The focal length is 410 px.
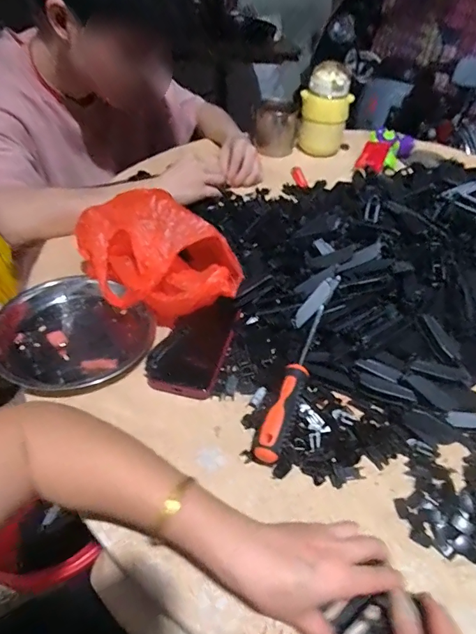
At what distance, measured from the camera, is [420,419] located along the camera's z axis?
17.18 inches

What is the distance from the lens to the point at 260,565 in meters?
0.275

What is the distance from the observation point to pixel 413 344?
0.468 m

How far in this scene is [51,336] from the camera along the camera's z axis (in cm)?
51.2

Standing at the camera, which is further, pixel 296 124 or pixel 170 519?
pixel 296 124

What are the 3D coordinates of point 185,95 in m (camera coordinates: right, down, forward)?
(-0.114, -0.498, 1.005)

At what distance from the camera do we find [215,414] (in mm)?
452

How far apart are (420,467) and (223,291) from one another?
29.1 centimetres

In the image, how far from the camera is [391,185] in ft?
2.608

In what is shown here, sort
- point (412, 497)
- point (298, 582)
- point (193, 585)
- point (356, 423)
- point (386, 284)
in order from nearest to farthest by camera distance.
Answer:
point (298, 582)
point (193, 585)
point (412, 497)
point (356, 423)
point (386, 284)

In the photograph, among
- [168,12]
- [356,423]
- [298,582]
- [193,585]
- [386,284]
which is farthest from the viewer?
[168,12]

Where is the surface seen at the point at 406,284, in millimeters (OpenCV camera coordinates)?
(221, -41, 527)

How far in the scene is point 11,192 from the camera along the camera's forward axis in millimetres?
655

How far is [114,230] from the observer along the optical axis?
0.527 m

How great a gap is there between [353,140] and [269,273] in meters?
0.638

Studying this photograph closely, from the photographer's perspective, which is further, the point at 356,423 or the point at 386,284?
the point at 386,284

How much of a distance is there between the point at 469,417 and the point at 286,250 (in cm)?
32.3

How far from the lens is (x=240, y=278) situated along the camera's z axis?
0.492m

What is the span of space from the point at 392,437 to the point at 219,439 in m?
0.189

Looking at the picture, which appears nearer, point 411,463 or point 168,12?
point 411,463

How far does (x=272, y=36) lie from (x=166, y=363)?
7.456 feet

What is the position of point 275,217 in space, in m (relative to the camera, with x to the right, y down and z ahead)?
(0.064, -0.159, 0.694)

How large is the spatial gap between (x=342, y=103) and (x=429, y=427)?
2.465ft
